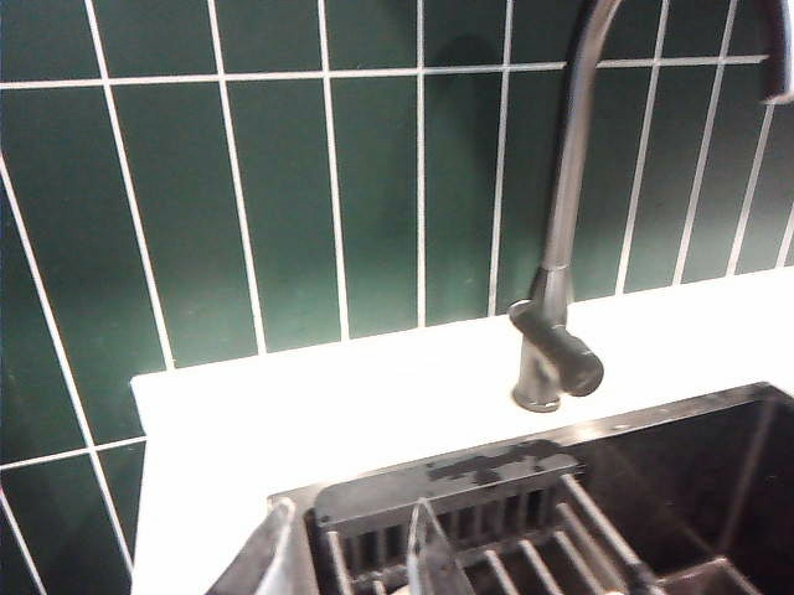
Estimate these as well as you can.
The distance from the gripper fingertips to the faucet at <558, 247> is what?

401 millimetres.

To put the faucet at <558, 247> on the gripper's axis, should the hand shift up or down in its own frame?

Down.

